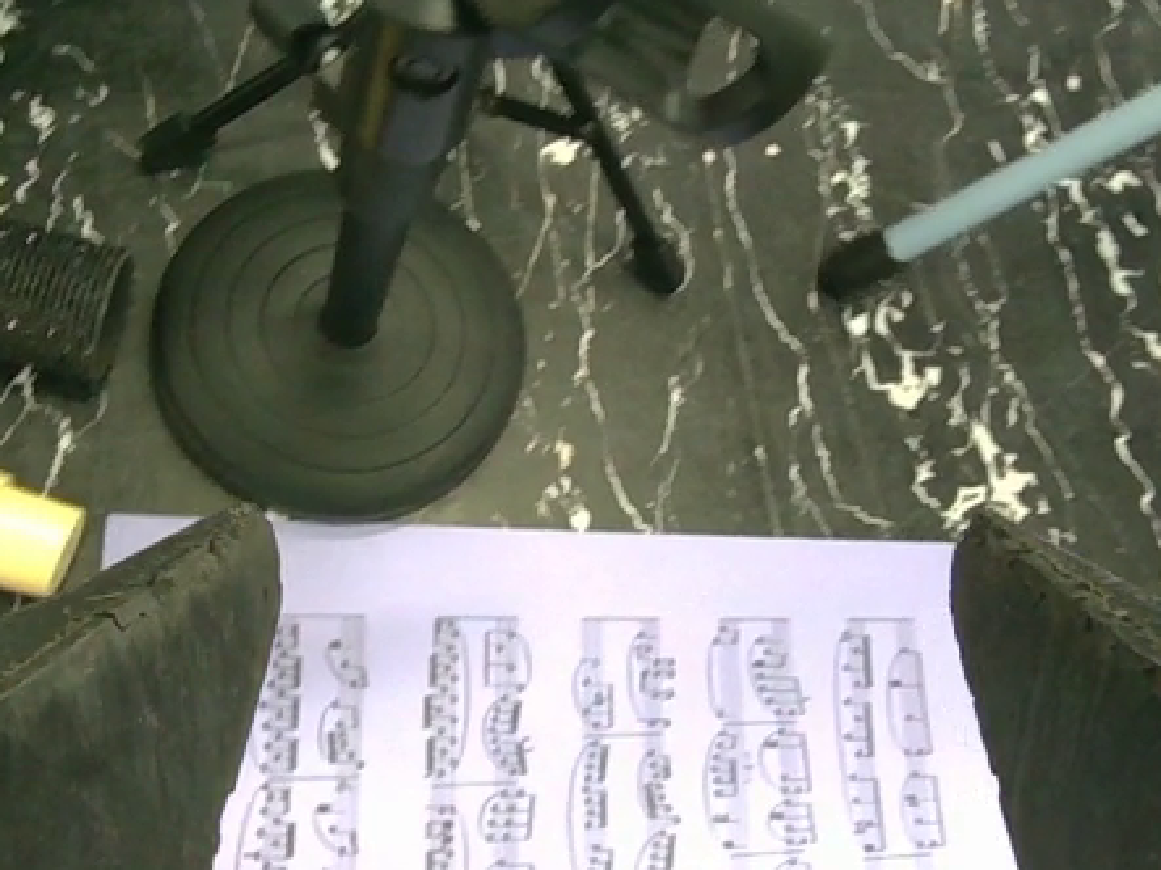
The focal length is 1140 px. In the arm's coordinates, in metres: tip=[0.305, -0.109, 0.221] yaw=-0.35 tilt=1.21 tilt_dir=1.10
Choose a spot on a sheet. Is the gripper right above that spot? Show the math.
Sheet: at (614, 795)
Spot straight below the gripper: (399, 658)
Gap right in the image ≈ 0.068 m
Gap up in the image ≈ -0.039 m
Image right, in the arm's axes = (cos(yaw), sin(yaw)) = (cos(-0.35), sin(-0.35)) = (0.939, -0.343)
Image up, in the arm's axes = (-sin(yaw), cos(yaw)) = (0.343, 0.939)
Move = gap right * image right + gap up * image up = 0.068 * (0.939, -0.343) + (-0.039) * (0.343, 0.939) = (0.050, -0.060) m
Target = tip + move = (0.305, -0.109) + (0.050, -0.060) = (0.355, -0.169) m
Length of the move = sqrt(0.050^2 + (-0.060)^2) = 0.078 m
Lined up (within 0.02 m)? 0.078 >= 0.02, so no
